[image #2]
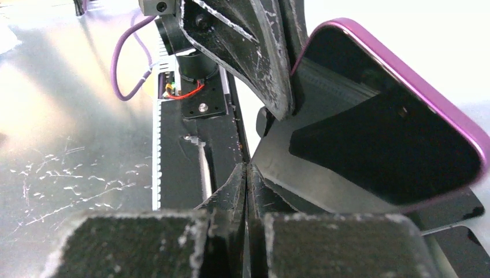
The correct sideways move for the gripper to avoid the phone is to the left.
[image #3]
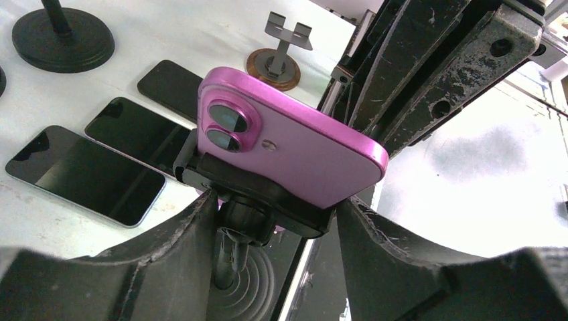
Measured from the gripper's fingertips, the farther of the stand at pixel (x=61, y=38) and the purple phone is the stand.
